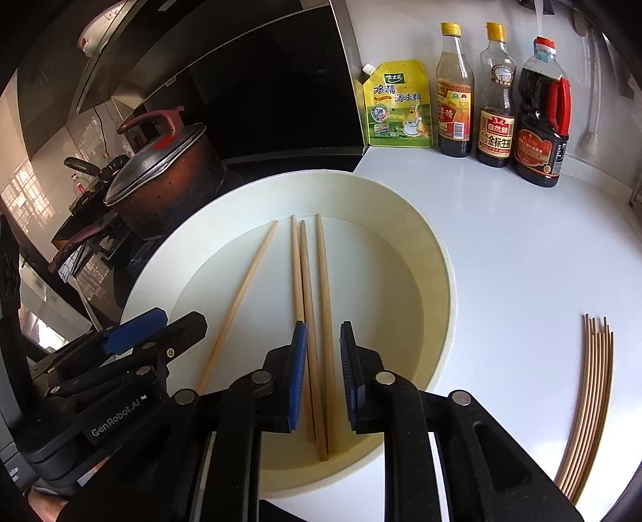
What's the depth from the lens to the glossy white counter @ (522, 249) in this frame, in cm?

That's 21.8cm.

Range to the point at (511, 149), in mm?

It's about 292mm away.

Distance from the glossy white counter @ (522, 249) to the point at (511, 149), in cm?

roughly 22.3cm

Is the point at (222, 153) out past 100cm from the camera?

no

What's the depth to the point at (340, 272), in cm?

I'd estimate 22.7cm.

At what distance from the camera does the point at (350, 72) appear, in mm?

About 302mm.

